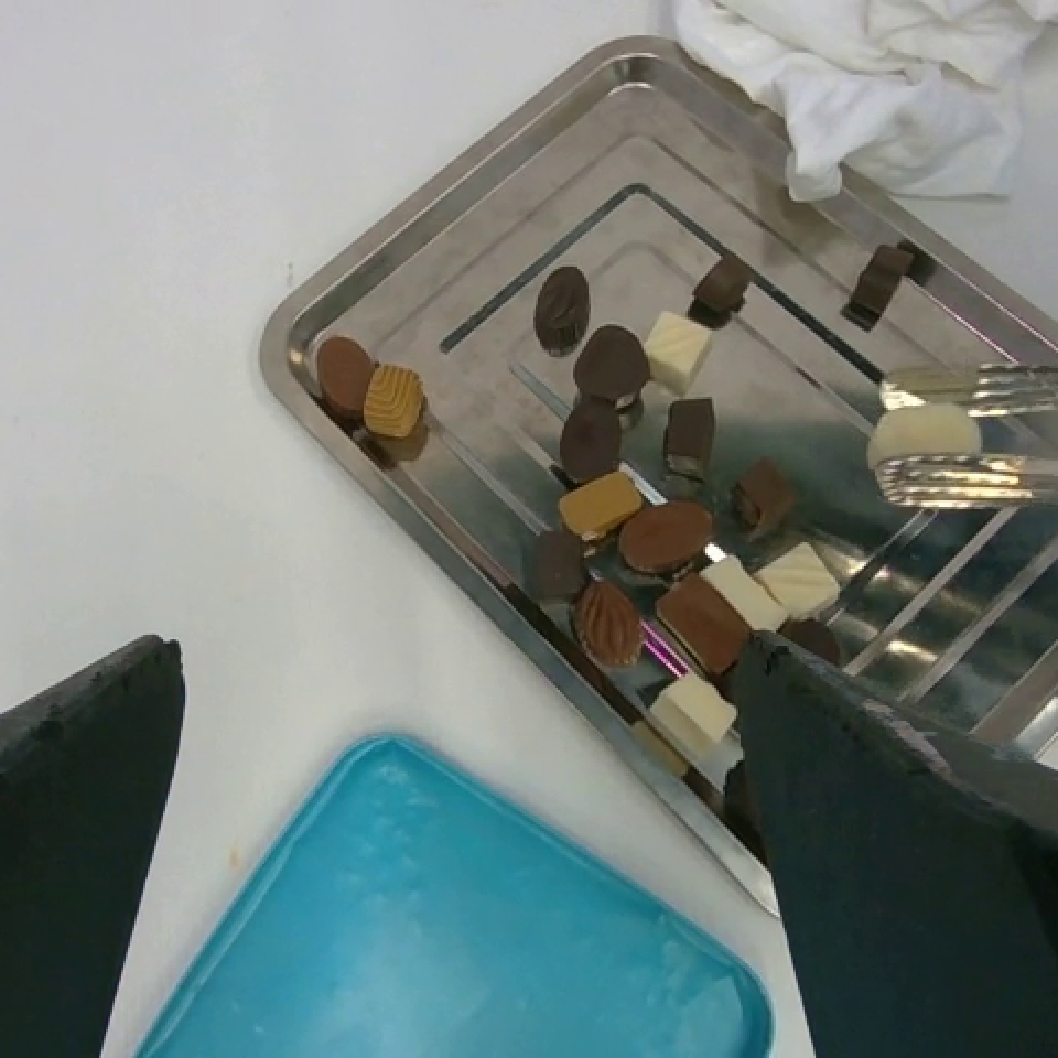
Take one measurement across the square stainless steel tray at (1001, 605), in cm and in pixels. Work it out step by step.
Actual span ≈ 34.8 cm
Edge pixels: (472, 150), (1041, 746)
Span in pixels = √((1041 − 472)² + (746 − 150)²) = 824 px
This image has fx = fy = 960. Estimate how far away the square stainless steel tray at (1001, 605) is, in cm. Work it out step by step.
Distance from the camera = focal length × actual span ÷ span in pixels = 960 × 34.8 ÷ 824 = 40.5 cm
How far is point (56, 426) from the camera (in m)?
0.435
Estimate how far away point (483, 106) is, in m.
0.466
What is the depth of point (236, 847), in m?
0.370
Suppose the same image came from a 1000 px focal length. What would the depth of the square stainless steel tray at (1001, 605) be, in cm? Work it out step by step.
Distance from the camera = focal length × actual span ÷ span in pixels = 1000 × 34.8 ÷ 824 = 42.2 cm
